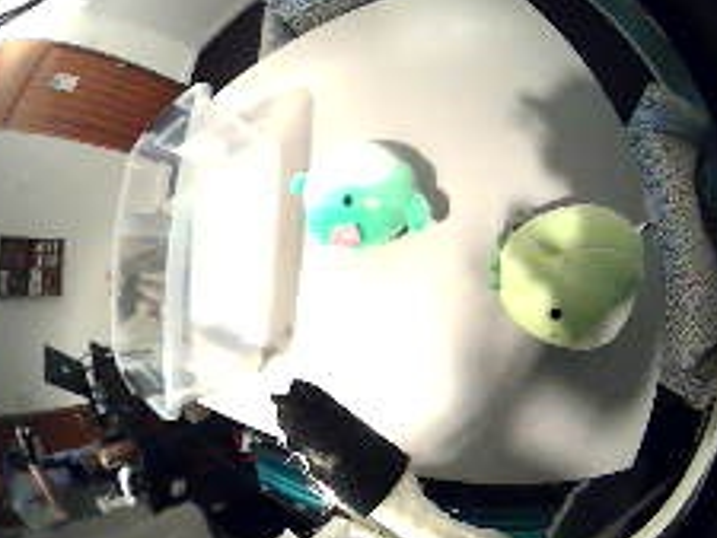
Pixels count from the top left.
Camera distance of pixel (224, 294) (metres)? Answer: Looks like 0.281 m.
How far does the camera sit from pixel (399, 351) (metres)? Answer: Its depth is about 0.286 m.
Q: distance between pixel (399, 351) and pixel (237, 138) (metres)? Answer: They're about 0.360 m apart.
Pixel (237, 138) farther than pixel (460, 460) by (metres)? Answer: It's 0.051 m farther away.
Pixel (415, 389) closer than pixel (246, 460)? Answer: yes
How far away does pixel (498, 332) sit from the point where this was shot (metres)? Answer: Around 0.246 m.
